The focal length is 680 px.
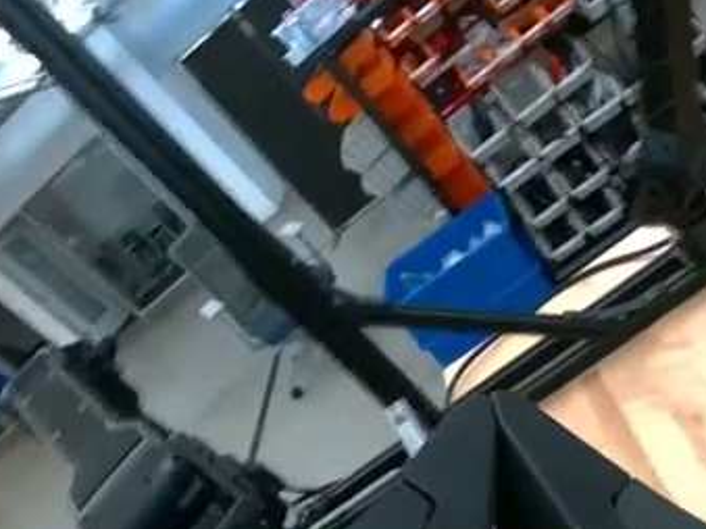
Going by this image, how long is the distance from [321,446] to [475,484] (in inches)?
114.70

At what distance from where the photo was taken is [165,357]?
5.239 metres

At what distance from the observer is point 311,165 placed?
4.534m

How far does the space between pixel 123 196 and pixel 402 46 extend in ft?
11.523

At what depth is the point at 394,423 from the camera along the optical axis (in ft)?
2.375

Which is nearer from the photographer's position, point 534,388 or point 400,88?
point 534,388

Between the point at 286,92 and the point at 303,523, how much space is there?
387.2 cm

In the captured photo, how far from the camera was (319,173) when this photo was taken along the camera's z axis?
178.41 inches

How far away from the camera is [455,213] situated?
8.939 ft

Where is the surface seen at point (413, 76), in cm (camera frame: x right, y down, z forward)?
(21.8, -65.9, 239.4)

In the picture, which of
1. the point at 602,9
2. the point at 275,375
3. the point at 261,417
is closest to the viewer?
the point at 602,9

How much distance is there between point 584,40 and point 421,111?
621mm

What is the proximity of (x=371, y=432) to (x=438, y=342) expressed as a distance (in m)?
0.493

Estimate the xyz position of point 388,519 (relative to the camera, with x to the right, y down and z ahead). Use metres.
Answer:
(0.003, 0.024, 0.063)

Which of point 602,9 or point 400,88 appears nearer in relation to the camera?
point 602,9

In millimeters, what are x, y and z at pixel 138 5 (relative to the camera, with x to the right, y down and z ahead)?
(-1469, -1790, 4931)

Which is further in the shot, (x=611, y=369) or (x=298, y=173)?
(x=298, y=173)

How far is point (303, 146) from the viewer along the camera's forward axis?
14.793ft

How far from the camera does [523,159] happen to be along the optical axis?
228.9 cm

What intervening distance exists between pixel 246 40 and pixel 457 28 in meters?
2.426

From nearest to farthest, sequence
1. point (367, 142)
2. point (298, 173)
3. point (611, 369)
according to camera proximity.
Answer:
1. point (611, 369)
2. point (367, 142)
3. point (298, 173)

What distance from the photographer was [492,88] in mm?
2251

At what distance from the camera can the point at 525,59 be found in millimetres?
2175
